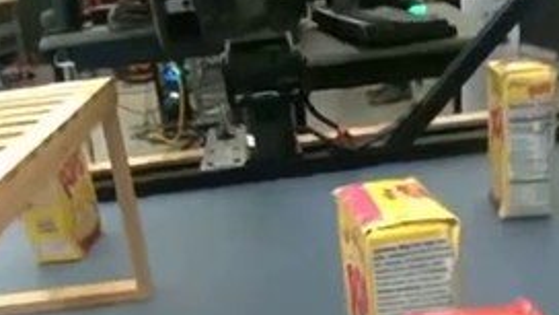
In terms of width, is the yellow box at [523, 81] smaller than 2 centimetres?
No

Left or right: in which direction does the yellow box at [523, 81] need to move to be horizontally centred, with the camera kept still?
left

